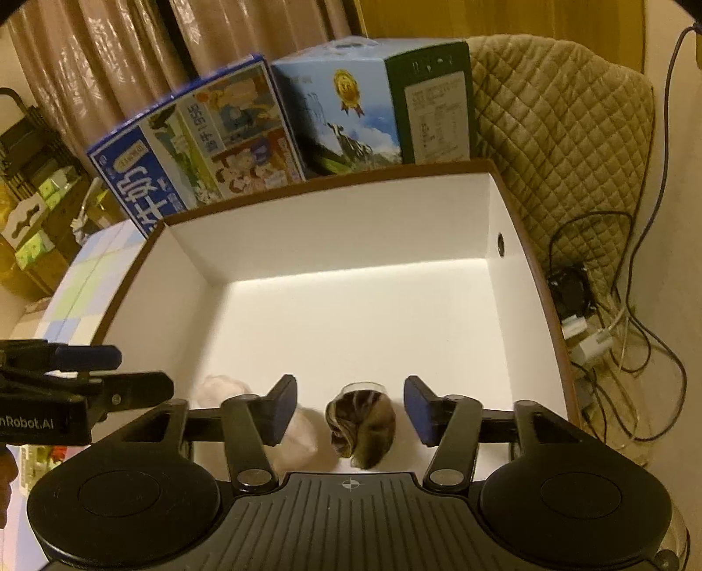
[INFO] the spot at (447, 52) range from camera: 25.9 cm
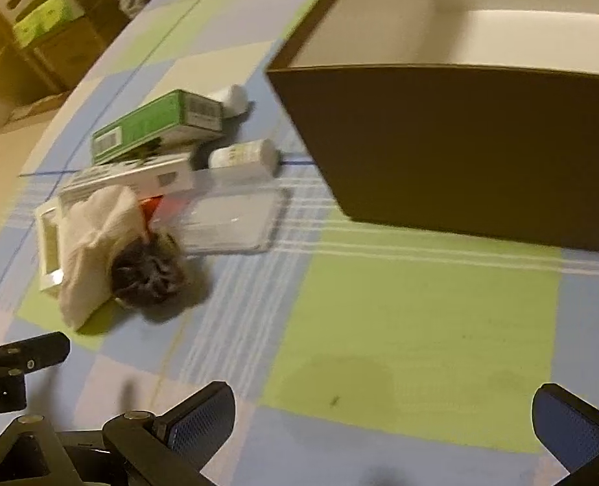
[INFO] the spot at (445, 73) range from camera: 17.6 cm
